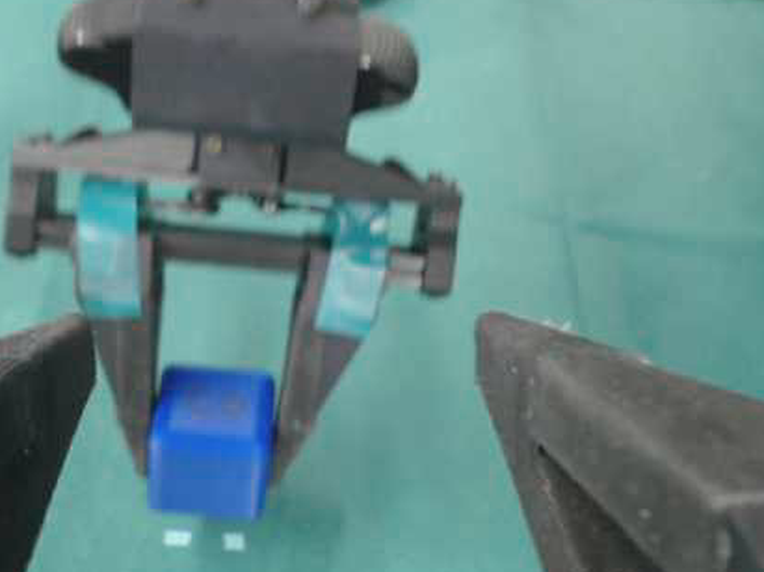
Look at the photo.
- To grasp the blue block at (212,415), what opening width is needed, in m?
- 0.034 metres
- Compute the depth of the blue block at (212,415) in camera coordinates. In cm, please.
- The camera is 34.7 centimetres from the blue block at (212,415).
